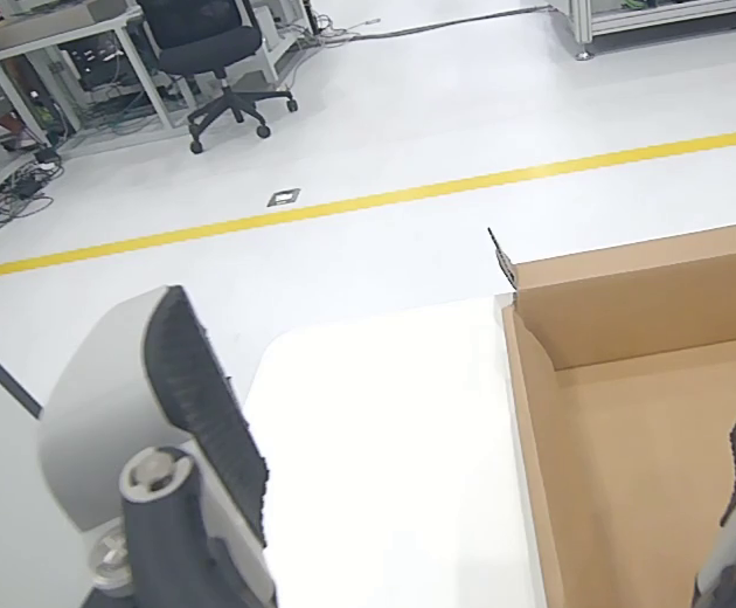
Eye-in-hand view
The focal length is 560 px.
How far from the camera would you say the spot at (480, 207) is? Tell me briefly. Answer: 1983 millimetres.
Estimate the camera's range to the spot at (484, 600). Tell me briefly. Answer: Estimated at 296 millimetres.
What's the z-distance of the spot at (511, 550) from the camera? Tell me briefly. Answer: Looks like 313 millimetres.
Which of these two is further from the camera: the spot at (398, 357), the spot at (611, 126)? Tell me briefly. Answer: The spot at (611, 126) is the more distant one.
How far off is the spot at (511, 550) from the spot at (480, 207)? Tell me briefly. Answer: approx 1770 millimetres
Give the depth of the spot at (313, 243) relative to the camera. Tell me briefly. Answer: About 2120 millimetres from the camera.
